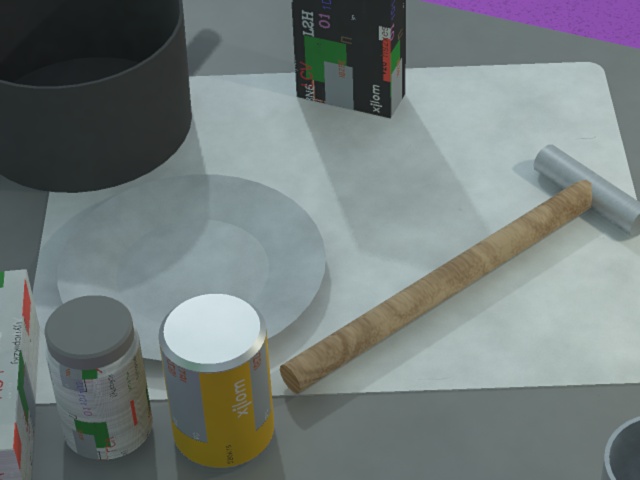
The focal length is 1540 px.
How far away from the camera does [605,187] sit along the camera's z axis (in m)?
1.268

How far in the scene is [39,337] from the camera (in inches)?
47.28

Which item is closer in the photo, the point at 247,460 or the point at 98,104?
the point at 247,460

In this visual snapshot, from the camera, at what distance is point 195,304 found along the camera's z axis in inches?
42.01

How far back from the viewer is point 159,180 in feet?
4.305

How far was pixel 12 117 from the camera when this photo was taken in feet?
4.191

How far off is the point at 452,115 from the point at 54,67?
38.0 cm

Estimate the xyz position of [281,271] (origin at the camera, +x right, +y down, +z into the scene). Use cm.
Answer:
(-3.1, 2.5, 123.5)

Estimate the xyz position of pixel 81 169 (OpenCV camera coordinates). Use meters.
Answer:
(-0.203, -0.060, 1.308)

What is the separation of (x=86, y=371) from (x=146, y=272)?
211mm

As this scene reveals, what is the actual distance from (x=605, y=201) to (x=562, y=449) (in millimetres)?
249

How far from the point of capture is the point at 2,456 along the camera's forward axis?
1.039 m

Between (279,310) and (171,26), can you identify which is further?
(171,26)

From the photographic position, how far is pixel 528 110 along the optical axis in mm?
1388

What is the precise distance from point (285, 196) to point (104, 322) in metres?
0.281

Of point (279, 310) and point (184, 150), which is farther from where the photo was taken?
point (184, 150)

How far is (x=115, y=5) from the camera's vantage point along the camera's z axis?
1.419 m
